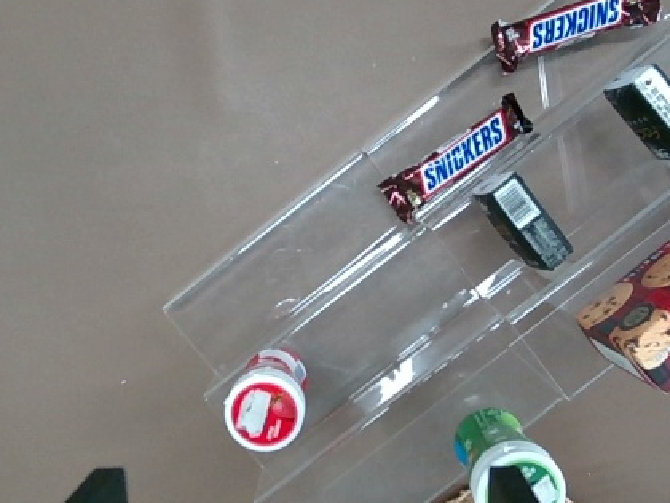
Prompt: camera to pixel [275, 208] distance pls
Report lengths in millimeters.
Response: approx. 587mm

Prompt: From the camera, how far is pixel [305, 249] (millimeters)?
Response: approx. 586mm

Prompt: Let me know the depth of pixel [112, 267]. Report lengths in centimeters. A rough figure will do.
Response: approx. 59cm

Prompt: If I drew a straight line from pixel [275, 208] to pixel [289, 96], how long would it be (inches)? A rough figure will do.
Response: approx. 4in

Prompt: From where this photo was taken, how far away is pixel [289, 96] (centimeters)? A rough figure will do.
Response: approx. 58cm

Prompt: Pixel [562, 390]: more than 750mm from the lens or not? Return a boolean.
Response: false

